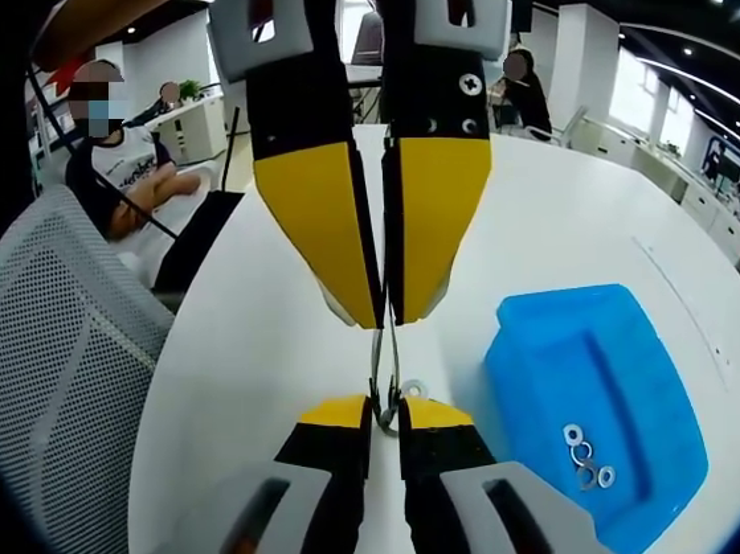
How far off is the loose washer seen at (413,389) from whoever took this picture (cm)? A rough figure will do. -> 16 centimetres
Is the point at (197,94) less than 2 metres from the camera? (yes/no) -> No
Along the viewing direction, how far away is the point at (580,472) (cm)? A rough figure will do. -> 10 centimetres
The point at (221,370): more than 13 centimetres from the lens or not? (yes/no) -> Yes
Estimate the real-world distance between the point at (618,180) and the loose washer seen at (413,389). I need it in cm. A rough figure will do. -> 76 centimetres
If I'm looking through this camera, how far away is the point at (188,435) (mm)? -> 128 millimetres
